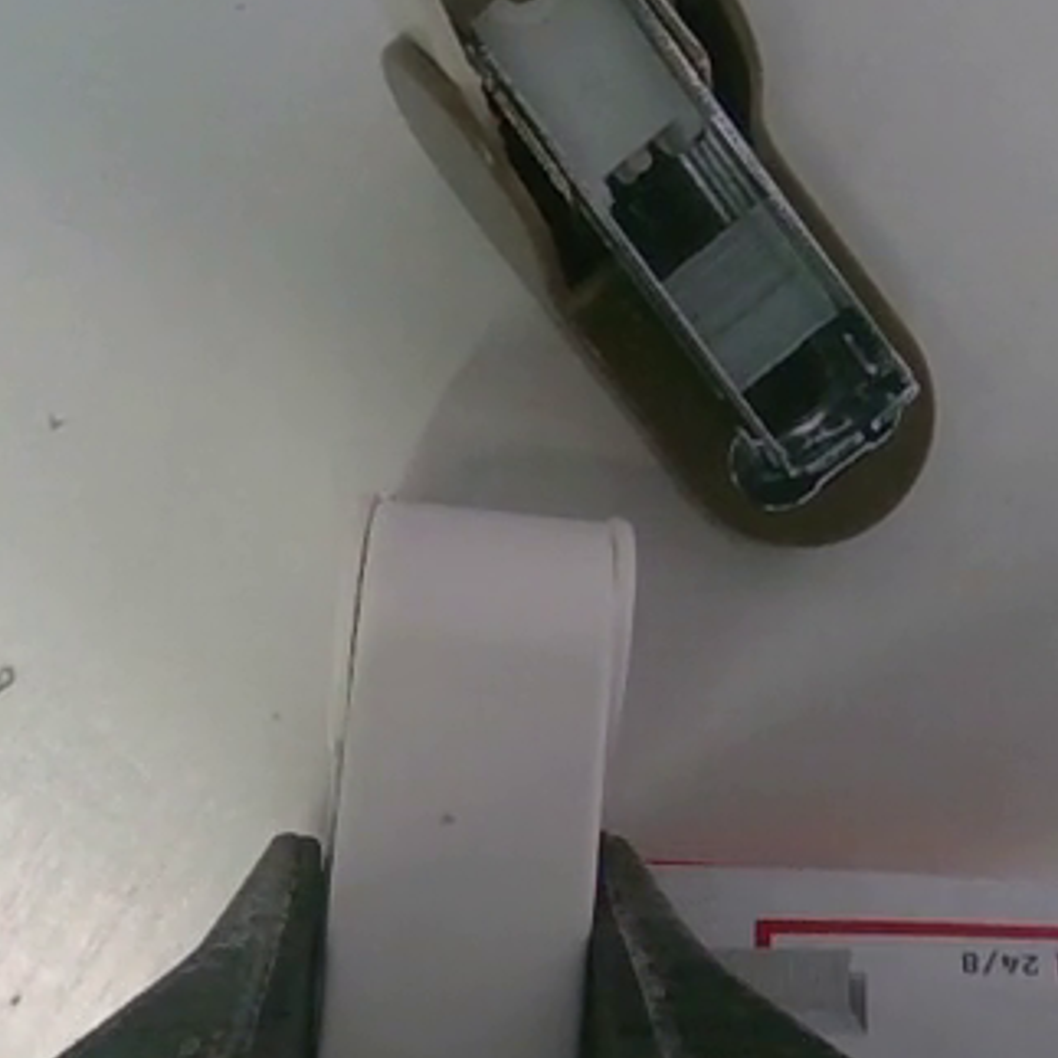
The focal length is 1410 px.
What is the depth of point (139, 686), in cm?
15.4
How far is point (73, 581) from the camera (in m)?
0.153
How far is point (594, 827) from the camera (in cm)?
11.8
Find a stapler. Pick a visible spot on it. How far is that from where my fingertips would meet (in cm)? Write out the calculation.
Where the fingertips would meet: pixel (456, 864), depth ≈ 14.9 cm
Stapler: pixel (571, 63), depth ≈ 12.7 cm
Ahead = object depth - fingertip depth = 12.7 - 14.9 = -2.2 cm
Right of the fingertips ≈ 1.1 cm
Down from the fingertips ≈ -7.5 cm
Distance = √(ahead² + right² + down²) = √((-2.2)² + 1.1² + (-7.5)²) = 7.9 cm
